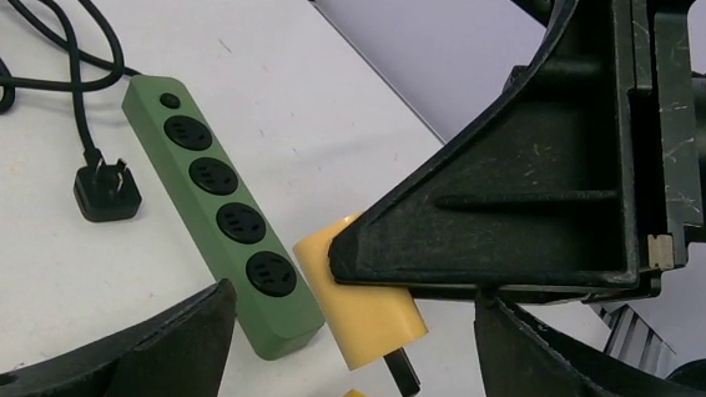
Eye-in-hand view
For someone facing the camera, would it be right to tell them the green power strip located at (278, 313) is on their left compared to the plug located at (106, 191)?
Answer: Yes
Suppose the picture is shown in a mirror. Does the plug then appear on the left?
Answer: No
